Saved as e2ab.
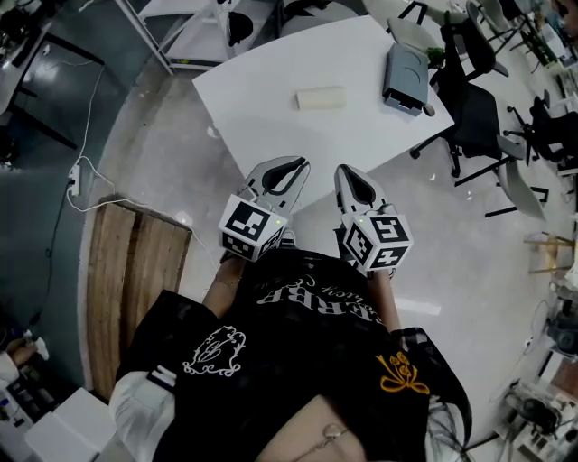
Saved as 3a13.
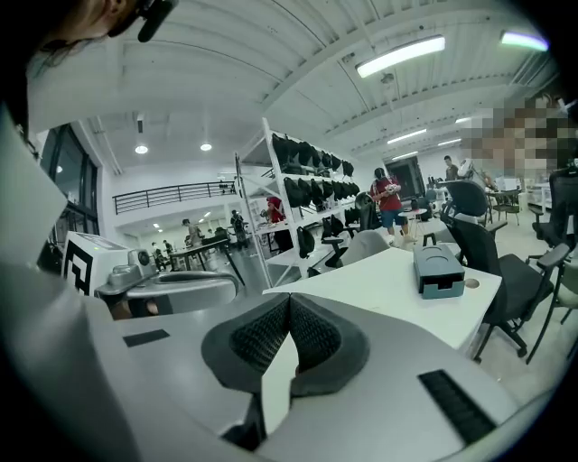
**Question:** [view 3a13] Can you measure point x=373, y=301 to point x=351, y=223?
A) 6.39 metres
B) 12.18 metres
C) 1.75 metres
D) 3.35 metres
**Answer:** C

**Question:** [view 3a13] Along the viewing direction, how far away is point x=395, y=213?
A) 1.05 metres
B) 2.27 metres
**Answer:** B

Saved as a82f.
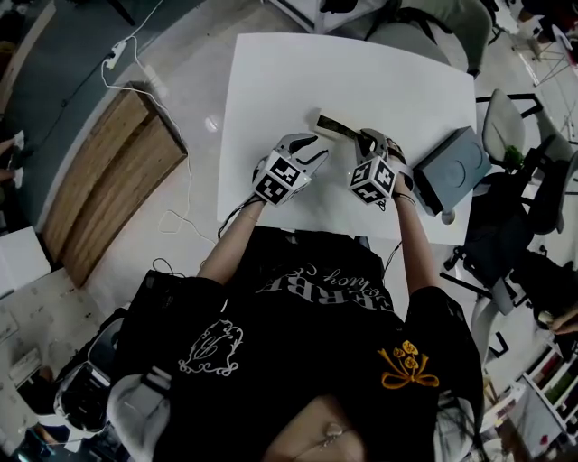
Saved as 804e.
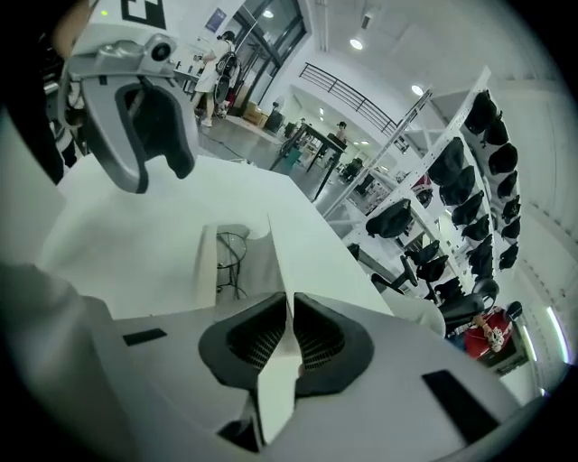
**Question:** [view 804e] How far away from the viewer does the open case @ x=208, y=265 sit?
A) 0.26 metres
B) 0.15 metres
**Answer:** B

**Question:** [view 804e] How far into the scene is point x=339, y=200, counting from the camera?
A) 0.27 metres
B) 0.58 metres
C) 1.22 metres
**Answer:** C

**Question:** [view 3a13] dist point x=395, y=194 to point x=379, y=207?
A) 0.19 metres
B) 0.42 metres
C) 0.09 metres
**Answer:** B

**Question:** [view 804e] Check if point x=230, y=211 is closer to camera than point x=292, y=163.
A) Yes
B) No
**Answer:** A

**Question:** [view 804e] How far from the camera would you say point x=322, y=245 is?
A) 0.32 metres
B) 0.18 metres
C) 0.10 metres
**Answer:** A

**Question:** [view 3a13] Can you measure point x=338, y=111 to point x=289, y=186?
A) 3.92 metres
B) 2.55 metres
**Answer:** B

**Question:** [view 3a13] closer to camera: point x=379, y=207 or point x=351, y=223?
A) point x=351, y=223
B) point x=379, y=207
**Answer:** A

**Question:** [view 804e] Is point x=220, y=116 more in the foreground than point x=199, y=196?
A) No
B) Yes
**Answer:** A

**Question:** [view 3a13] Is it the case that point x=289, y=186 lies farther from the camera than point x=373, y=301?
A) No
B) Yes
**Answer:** B

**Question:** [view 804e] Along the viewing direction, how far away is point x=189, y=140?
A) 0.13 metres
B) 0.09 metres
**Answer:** B

